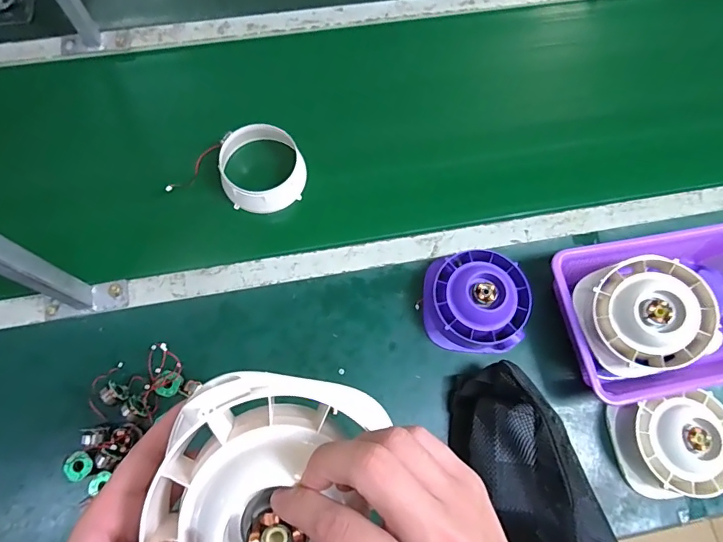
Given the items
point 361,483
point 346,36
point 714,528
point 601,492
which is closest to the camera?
point 361,483

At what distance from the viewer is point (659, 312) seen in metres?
0.508

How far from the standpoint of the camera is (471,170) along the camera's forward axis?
2.716ft

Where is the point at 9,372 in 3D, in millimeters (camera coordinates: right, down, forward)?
(-461, 134, 584)

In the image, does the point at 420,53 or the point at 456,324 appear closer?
the point at 456,324

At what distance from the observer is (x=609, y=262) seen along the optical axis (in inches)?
23.38

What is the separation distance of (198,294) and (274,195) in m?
0.175

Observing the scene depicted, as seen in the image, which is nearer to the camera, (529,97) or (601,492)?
(601,492)

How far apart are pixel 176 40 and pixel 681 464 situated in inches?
36.84

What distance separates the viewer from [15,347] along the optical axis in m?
0.592

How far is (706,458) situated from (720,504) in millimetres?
93

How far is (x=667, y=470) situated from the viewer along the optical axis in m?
0.534

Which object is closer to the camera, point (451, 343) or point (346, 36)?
point (451, 343)

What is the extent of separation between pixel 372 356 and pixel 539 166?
452 mm

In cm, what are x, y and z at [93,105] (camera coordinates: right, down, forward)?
(-40.9, -25.3, 68.3)

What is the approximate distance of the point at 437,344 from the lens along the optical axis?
623mm

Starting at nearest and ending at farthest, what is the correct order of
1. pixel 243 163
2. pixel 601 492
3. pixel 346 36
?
pixel 601 492
pixel 243 163
pixel 346 36

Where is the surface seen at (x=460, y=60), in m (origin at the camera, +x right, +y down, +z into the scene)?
(0.176, -0.376, 0.806)

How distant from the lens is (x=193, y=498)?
0.730 feet

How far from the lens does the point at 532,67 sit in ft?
2.636

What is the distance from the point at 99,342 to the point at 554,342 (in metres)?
0.626

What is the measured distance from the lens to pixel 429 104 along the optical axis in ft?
2.718

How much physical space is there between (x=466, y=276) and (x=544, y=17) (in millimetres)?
533
